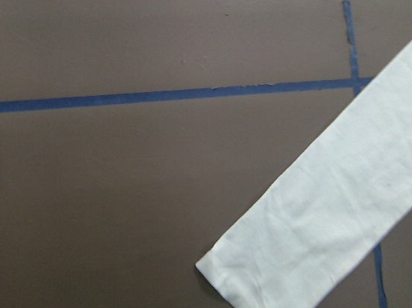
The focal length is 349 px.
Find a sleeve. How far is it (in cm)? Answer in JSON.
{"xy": [322, 235], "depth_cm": 32.9}
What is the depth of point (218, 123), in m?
0.319
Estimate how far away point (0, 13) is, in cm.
29.1
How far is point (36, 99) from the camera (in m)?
0.293
